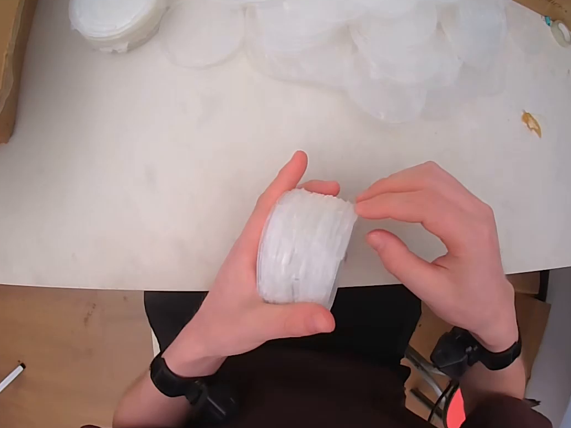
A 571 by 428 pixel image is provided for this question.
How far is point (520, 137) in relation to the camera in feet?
1.193

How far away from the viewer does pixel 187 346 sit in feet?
0.882

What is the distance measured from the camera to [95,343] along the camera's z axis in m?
1.006

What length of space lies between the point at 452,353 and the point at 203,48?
1.234 ft

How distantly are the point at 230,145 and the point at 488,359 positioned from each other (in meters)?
0.327

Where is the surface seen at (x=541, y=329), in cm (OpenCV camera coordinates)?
(102.9, 44.2, 100.8)

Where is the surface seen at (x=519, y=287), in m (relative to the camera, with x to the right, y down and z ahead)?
(0.838, 0.252, 0.982)

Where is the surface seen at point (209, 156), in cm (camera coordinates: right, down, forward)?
(-7.2, -5.5, 31.3)

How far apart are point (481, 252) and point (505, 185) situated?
235mm

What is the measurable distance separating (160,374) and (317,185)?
0.230 metres

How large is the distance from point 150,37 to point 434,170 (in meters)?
0.292

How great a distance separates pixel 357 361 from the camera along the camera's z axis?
444 millimetres

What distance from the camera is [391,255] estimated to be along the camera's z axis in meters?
0.223

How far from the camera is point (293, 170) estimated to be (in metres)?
0.249

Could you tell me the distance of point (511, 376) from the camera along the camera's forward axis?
0.297 metres

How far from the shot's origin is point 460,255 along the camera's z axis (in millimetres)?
198

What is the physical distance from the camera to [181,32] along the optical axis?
295 millimetres

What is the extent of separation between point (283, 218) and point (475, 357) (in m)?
0.237
